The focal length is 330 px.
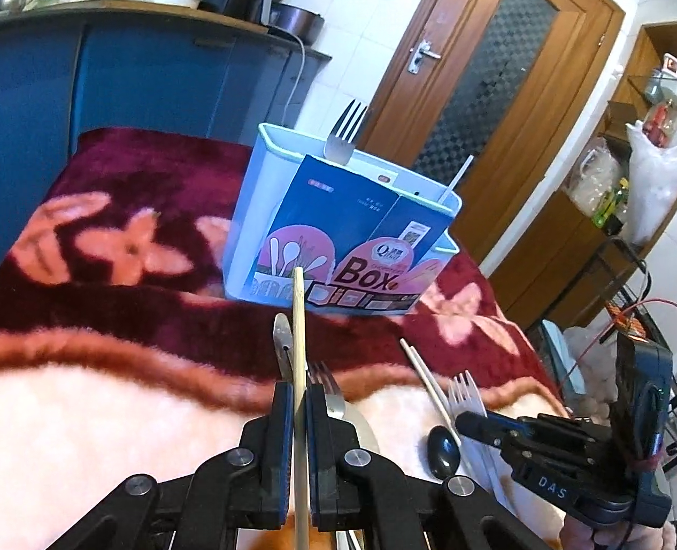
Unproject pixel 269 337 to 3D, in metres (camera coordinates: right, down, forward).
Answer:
(-0.047, 0.043, 0.221)

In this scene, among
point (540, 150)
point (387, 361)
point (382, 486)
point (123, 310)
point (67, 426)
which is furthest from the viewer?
point (540, 150)

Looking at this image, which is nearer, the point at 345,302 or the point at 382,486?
the point at 382,486

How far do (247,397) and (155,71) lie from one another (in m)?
0.653

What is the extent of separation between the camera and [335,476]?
0.225 ft

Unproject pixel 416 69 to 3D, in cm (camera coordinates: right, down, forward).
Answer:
(36.5, -91.2, 123.6)

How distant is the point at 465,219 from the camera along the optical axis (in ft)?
5.078

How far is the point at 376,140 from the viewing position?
4.769 ft

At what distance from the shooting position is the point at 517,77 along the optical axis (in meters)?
1.136

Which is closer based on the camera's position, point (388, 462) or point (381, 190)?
point (388, 462)

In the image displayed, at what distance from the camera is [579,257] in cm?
93.0

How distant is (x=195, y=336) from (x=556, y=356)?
0.667 metres

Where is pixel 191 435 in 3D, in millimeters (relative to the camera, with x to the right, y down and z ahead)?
(-77, 84, 147)

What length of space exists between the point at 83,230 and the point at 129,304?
9.7 cm

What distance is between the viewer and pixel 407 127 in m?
1.387

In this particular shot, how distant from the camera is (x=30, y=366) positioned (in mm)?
121

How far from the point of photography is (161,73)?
1.677 feet

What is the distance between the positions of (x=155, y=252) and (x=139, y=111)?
49.0 centimetres

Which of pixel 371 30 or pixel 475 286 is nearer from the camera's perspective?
pixel 475 286

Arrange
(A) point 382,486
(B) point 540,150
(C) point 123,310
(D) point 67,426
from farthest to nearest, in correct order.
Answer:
(B) point 540,150 > (C) point 123,310 > (D) point 67,426 > (A) point 382,486

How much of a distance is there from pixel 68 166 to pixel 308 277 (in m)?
0.308

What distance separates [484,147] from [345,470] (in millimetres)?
1596

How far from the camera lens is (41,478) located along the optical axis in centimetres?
8.6
